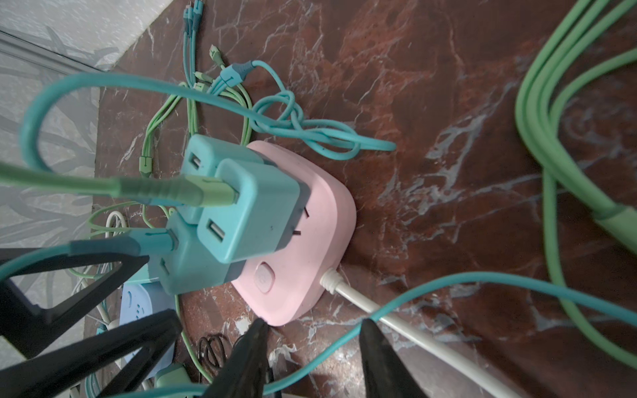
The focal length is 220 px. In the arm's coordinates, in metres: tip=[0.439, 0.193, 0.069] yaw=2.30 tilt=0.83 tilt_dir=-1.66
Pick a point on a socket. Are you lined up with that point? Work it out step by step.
Socket: at (320, 221)
Going straight down, the gripper lands at: (347, 304)
Gap right in the picture: about -0.009 m
Gap up in the picture: about 0.043 m
Picture right, in the arm's axes = (cos(yaw), sin(yaw)) = (cos(2.30), sin(2.30)) = (-0.666, 0.746)
Picture up, in the arm's axes = (-sin(yaw), cos(yaw)) = (-0.746, -0.666)
Move = gap right * picture right + gap up * picture up = -0.009 * (-0.666, 0.746) + 0.043 * (-0.746, -0.666) = (-0.026, -0.035) m
Target = tip + move = (0.439, 0.193) + (-0.026, -0.035) = (0.413, 0.158) m
Distance to move = sqrt((-0.026)^2 + (-0.035)^2) = 0.044 m
Lined up (within 0.02 m)? 0.044 >= 0.02, so no
